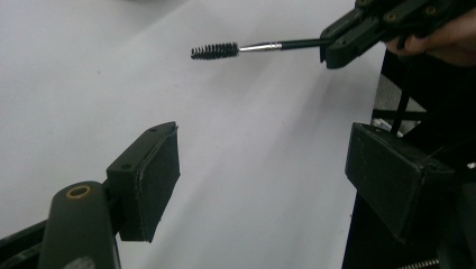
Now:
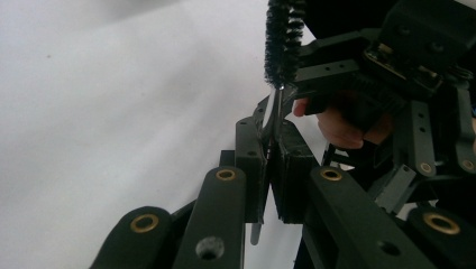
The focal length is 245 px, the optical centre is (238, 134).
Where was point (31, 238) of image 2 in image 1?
hidden
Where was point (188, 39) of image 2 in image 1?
[207, 32]
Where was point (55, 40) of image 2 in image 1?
[101, 61]
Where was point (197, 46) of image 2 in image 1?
[217, 36]
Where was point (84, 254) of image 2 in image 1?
hidden
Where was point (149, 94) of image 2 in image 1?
[181, 87]
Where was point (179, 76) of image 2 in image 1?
[204, 66]
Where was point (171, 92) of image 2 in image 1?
[200, 81]
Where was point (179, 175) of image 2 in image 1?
[218, 151]
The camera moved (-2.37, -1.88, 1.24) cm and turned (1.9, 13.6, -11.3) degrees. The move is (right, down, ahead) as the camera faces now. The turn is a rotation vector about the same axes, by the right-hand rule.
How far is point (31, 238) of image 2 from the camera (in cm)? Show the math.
Same point in image 1: hidden, so can't triangulate
Depth by eye ≈ 12.5 cm
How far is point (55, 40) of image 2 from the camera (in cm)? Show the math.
Same point in image 1: (101, 61)
Lens distortion: small
Corrected for the turn = (101, 61) rotated by (-1.9, -13.6, 11.3) degrees = (35, 22)
Shift in x = 35 - 55 = -20 px
Pixels from centre = 35 - 238 = -203 px
Depth = (focal length · move right - pixels from centre · move ahead) / shift = (245 · (-2.37) - (-203) · 1.24) / (-20) = (-580.65 - (-251.72)) / (-20) = -328.93 / (-20) = 16.4 cm
